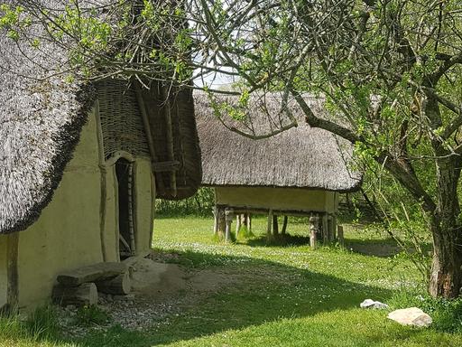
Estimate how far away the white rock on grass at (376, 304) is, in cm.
873.4
